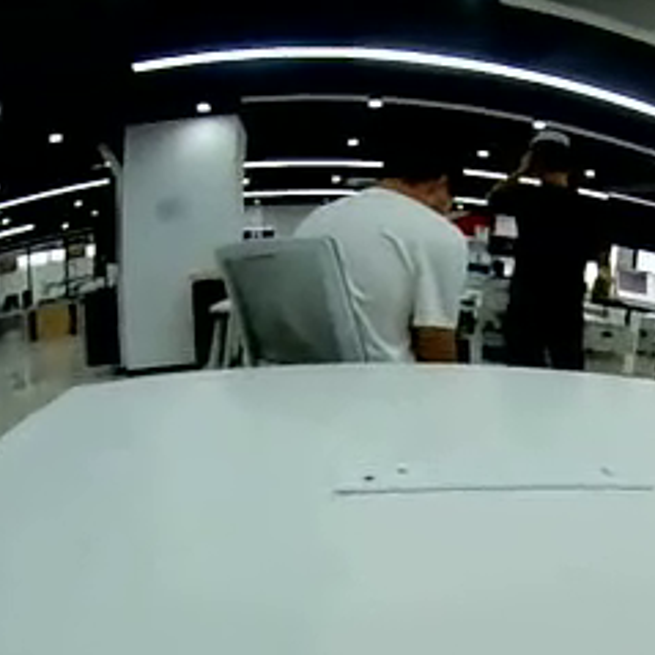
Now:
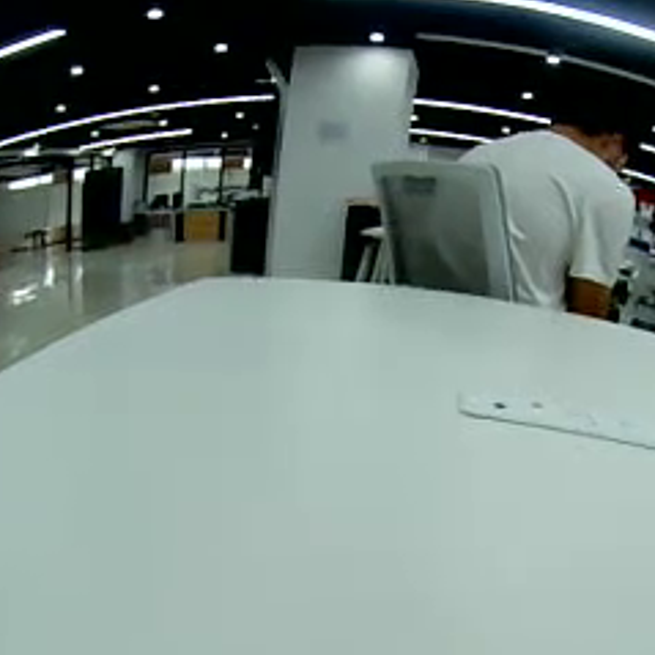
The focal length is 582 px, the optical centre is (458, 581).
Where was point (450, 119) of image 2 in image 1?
[281, 177]
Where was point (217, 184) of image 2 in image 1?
[64, 277]
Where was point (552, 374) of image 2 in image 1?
[412, 432]
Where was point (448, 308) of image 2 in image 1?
[304, 383]
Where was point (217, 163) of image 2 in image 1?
[61, 254]
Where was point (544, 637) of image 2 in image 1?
out of view
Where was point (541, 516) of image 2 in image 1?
[425, 572]
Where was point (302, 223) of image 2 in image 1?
[151, 306]
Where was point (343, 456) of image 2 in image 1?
[243, 551]
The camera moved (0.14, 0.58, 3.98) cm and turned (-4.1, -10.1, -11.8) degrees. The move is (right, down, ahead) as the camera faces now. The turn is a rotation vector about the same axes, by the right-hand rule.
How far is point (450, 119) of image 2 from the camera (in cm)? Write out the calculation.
In image 1: (281, 177)
Lens distortion: too large to triangulate
Depth by eye ≈ 458.3 cm
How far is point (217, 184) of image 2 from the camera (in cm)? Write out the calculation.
In image 1: (64, 277)
Lens distortion: too large to triangulate
Depth by eye ≈ 467.6 cm
